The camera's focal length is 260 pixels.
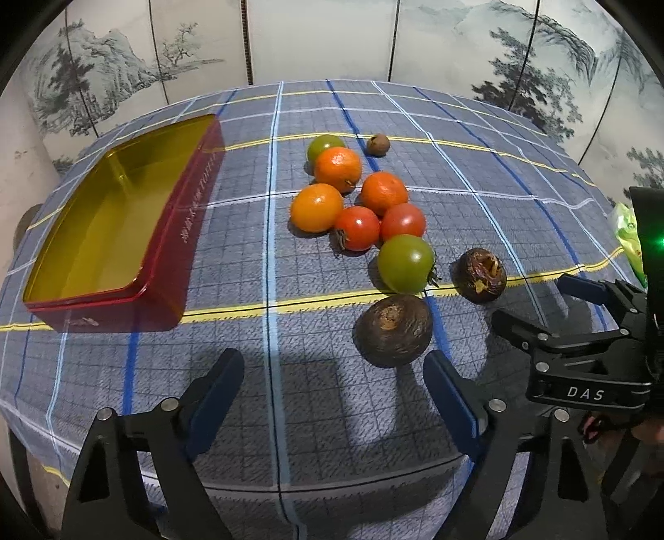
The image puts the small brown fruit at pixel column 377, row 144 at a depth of 0.237 m.
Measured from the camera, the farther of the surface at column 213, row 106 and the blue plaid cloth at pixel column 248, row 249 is the surface at column 213, row 106.
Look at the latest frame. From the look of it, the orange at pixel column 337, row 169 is 0.186 m from the camera.
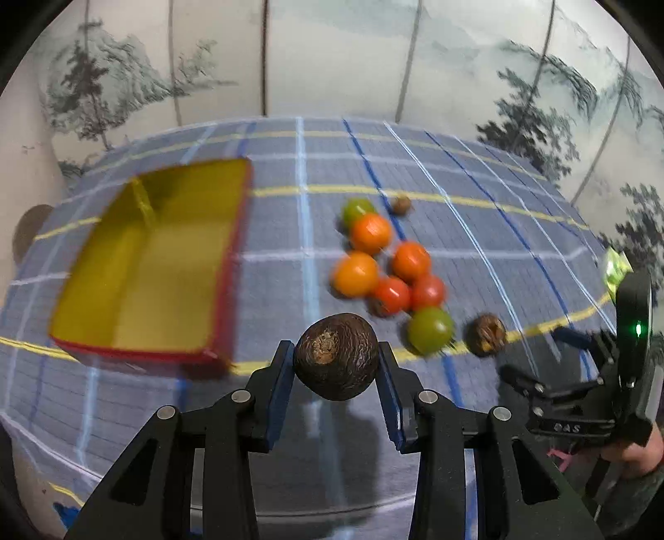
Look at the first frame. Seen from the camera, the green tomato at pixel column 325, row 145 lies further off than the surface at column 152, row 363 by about 0.075 m.
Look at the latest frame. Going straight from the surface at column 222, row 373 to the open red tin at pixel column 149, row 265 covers 0.152 m.
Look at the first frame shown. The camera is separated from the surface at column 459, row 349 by 0.142 m.
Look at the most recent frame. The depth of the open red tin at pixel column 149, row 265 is 0.218 m.
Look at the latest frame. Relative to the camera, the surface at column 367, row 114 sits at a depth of 0.799 m.
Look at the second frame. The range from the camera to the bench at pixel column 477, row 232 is 0.296 m.
